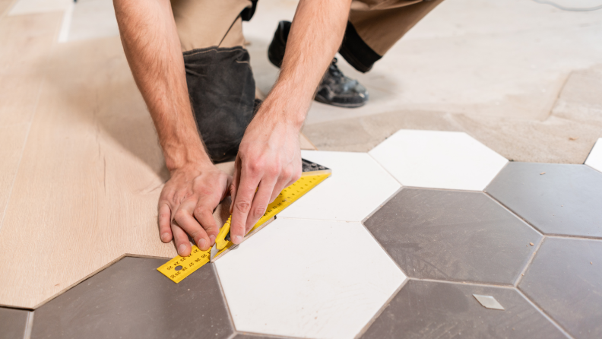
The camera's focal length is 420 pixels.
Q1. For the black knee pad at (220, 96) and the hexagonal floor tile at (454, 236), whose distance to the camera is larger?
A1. black knee pad

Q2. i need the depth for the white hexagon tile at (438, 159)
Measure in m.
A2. 0.745

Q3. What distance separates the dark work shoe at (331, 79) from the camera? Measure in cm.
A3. 99.4

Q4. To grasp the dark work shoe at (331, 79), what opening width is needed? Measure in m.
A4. 0.107

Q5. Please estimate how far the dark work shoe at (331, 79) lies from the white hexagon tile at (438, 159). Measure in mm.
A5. 362

